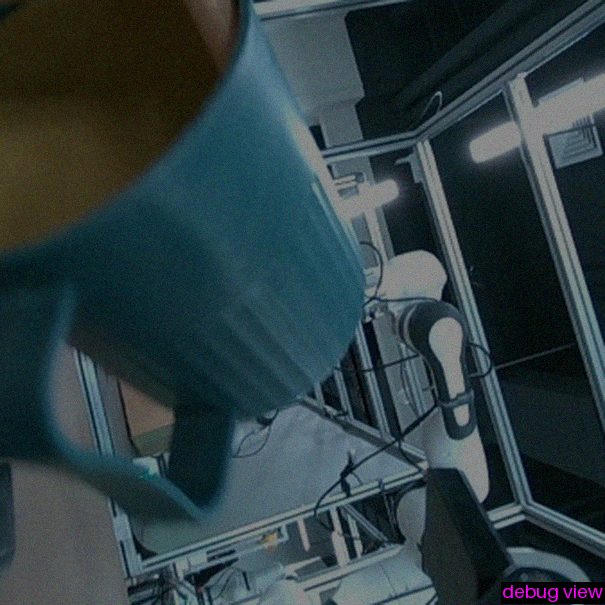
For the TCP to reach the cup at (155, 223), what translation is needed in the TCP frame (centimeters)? Left: 0.9 centimetres, up: 6.4 centimetres and back: 4.0 centimetres
